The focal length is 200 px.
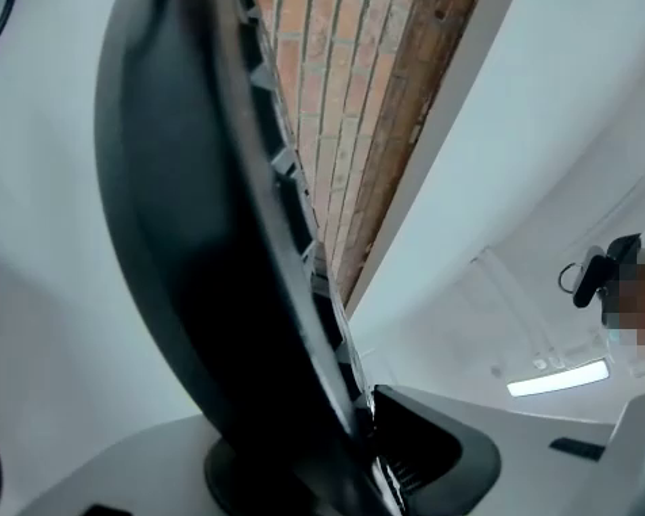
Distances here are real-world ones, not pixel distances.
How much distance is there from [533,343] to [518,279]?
2.241ft

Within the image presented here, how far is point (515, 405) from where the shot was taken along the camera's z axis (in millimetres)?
1539

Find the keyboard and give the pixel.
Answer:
(210, 244)

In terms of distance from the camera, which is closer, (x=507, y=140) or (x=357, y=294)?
(x=507, y=140)

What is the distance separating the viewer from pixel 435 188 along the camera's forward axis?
65.6 cm

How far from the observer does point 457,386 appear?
2356mm

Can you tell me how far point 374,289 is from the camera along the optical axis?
125.0cm

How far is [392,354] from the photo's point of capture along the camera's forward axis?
8.938 ft

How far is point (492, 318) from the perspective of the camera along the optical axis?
182.4 centimetres

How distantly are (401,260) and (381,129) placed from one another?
686mm

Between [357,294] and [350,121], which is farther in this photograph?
[357,294]

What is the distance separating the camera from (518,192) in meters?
0.93

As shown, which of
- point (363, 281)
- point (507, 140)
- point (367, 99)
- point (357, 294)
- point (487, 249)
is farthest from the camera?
point (487, 249)

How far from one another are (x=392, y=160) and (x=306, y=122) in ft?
1.09

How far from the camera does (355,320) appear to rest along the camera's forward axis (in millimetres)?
1706

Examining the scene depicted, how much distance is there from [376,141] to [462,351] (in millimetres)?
3062

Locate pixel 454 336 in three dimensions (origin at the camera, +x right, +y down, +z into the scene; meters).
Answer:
(1.923, 1.118, 2.472)

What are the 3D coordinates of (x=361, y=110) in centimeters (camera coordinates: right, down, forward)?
(9.1, -40.1, 49.9)
